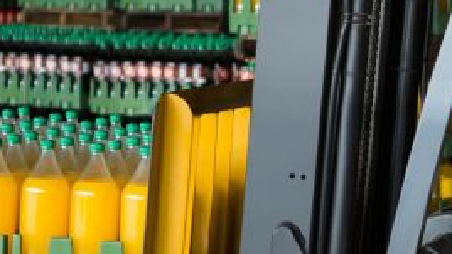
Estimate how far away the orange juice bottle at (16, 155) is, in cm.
543.0
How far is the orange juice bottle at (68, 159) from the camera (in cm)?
543.8
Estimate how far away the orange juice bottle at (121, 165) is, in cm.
531.2
